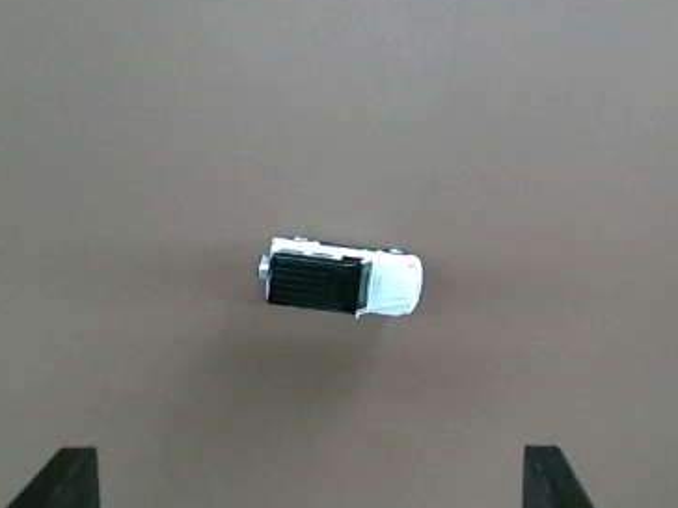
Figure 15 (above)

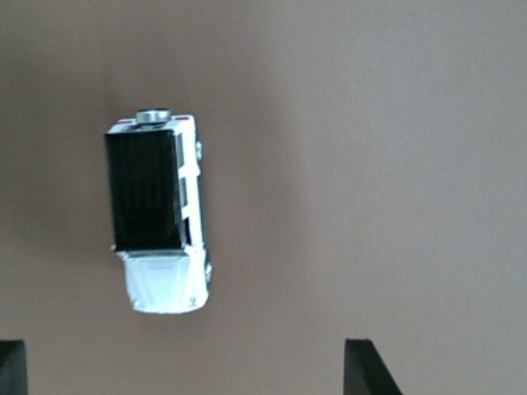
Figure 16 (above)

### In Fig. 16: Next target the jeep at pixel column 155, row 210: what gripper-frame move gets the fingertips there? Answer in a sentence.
In the tool frame, the jeep at pixel column 155, row 210 is offset from the fingertips by 2.7 cm to the left, 1.2 cm up and 14.9 cm forward.

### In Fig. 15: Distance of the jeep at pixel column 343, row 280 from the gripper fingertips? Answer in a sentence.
From the fingertips, the distance to the jeep at pixel column 343, row 280 comes to 39.9 cm.

